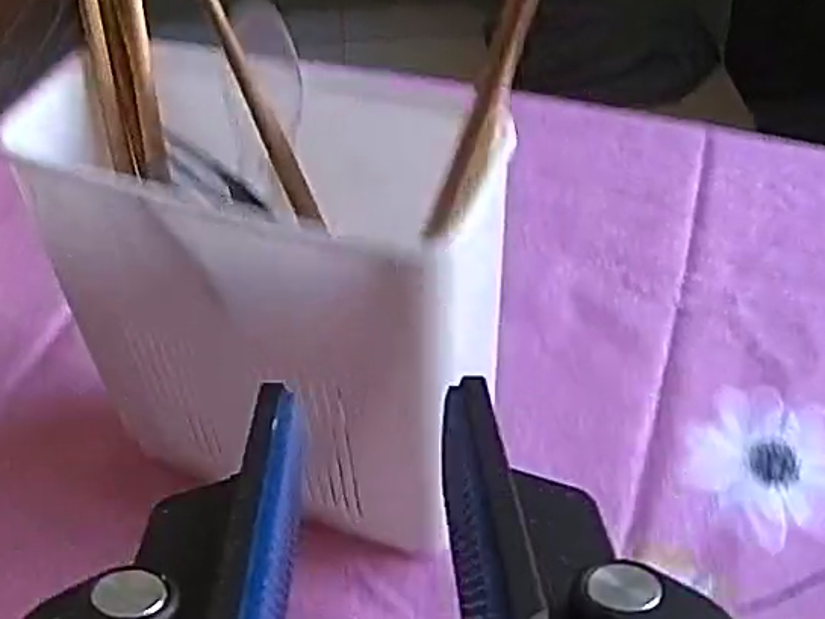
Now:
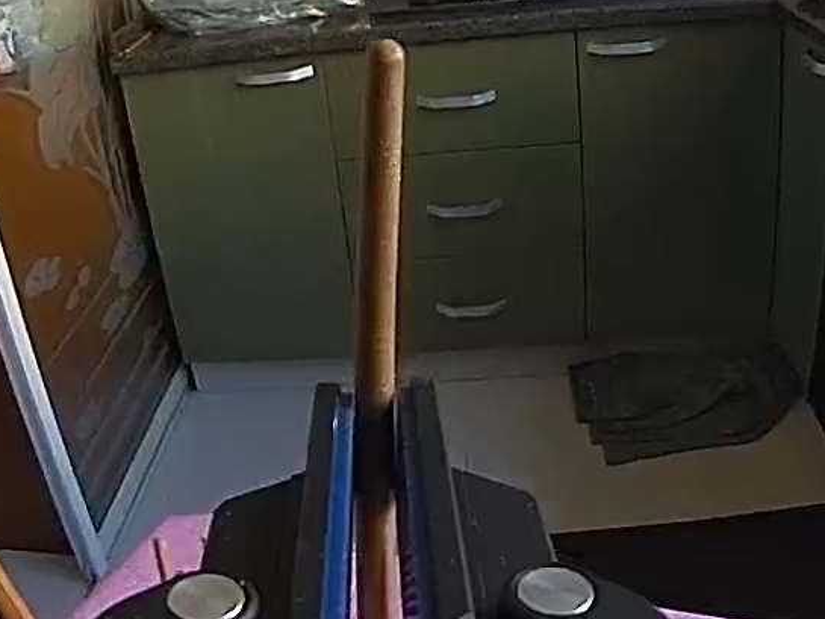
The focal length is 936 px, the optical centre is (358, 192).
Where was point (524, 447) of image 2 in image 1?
hidden
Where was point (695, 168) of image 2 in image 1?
out of view
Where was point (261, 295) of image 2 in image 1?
out of view
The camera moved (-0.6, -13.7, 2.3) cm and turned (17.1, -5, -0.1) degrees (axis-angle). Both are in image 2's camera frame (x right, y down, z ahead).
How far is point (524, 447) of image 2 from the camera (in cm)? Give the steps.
In image 1: hidden, so can't triangulate
Depth: about 177.4 cm
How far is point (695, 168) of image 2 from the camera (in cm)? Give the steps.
In image 1: out of view, so can't triangulate
Depth: about 174.0 cm
